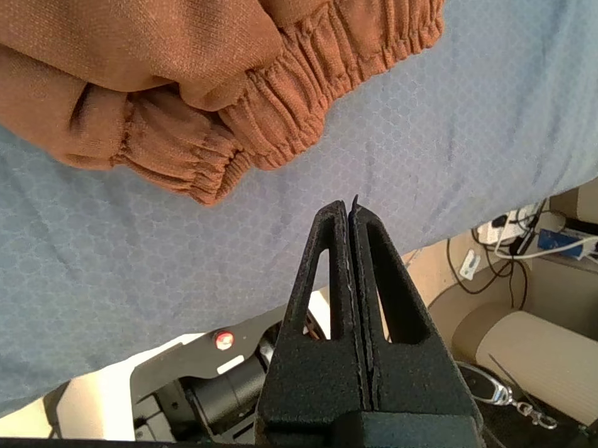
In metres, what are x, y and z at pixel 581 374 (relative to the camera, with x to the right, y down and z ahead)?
(0.686, 0.365, 0.964)

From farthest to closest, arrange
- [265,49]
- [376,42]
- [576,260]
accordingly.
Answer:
[576,260], [376,42], [265,49]

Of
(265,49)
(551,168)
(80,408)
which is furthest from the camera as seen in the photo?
(80,408)

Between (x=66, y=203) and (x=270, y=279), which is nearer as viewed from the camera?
(x=66, y=203)

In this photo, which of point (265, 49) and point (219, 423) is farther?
point (219, 423)

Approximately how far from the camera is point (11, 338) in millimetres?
171

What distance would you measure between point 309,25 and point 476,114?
0.177 metres

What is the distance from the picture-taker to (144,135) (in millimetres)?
135

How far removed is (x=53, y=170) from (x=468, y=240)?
1187 millimetres

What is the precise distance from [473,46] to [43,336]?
27.6cm

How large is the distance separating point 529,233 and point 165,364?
1.194 meters

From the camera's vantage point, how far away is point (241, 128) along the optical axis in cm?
13.9

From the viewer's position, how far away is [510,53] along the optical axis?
0.269 meters

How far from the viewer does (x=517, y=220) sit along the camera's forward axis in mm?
1229

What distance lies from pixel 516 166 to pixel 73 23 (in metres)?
0.315

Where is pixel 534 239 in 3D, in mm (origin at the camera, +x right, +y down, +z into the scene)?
(782, 50, 1332)

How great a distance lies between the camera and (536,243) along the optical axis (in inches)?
52.51

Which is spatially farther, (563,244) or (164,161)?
(563,244)

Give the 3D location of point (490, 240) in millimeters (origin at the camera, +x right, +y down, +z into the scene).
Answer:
(568, 49, 1201)

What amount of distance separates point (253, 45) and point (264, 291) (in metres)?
0.154

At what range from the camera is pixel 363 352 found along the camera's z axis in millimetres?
79

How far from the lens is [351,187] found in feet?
0.771

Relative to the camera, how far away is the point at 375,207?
0.254 m
